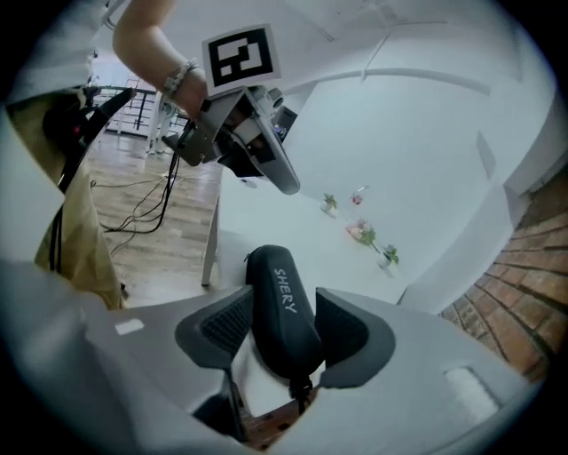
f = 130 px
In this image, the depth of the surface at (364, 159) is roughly 0.826 metres.
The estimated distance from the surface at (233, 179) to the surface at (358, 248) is 0.504 metres.
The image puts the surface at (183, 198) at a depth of 1.257 metres.
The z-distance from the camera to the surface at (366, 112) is 0.831 metres.
